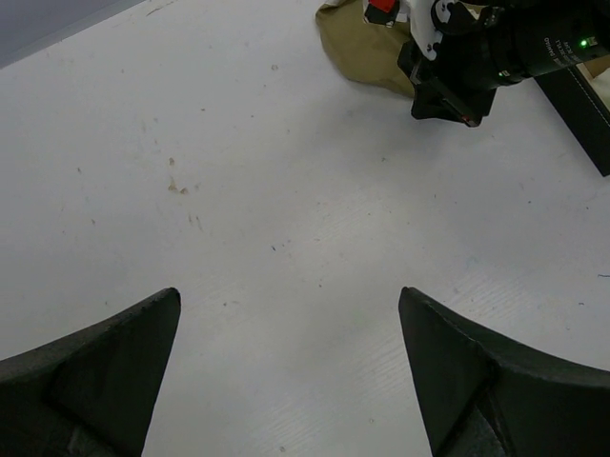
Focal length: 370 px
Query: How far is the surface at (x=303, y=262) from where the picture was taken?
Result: around 39.9 cm
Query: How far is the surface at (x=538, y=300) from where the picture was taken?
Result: around 39.7 cm
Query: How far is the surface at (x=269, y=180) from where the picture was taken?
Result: around 41.4 cm
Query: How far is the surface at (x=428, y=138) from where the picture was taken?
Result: around 42.7 cm
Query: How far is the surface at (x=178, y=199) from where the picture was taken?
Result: around 40.8 cm
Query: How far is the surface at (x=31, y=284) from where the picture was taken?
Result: around 38.8 cm
